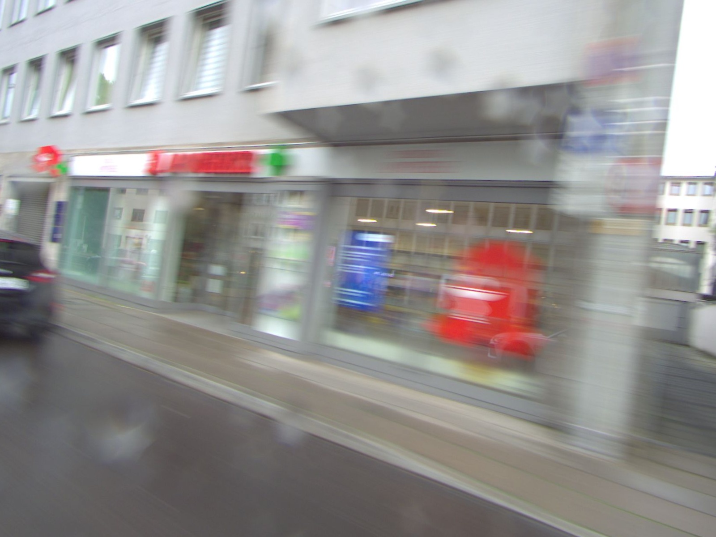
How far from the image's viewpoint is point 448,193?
6.06m

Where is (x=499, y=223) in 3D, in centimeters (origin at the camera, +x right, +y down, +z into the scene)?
(316, -96, 968)

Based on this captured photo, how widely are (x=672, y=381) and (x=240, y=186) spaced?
1043 cm

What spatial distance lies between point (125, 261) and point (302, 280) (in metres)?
6.18

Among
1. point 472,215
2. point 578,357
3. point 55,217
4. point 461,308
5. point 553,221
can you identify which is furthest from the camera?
point 55,217

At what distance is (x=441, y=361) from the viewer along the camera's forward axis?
6.03m

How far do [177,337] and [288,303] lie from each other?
1962 millimetres

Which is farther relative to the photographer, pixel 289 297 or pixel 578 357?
pixel 289 297

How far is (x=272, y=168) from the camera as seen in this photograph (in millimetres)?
7852

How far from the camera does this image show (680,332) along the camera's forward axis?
23.7 metres

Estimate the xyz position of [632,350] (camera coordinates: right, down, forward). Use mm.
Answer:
(2989, 863, 4619)

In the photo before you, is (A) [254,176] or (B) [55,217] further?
(B) [55,217]

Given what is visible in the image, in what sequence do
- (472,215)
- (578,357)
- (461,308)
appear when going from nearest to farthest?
(578,357) < (461,308) < (472,215)

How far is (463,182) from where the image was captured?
5.93 metres

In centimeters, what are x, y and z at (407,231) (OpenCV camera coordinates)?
(150, -107, 1334)

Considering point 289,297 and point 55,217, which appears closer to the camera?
point 289,297

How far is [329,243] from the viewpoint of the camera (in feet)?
23.6

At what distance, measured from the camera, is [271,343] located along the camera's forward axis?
23.8 feet

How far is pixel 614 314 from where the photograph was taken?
4362 mm

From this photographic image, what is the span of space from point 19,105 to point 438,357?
1602cm

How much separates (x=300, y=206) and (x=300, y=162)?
2.68 feet

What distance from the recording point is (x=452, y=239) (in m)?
12.4

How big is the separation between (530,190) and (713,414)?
16.6 ft
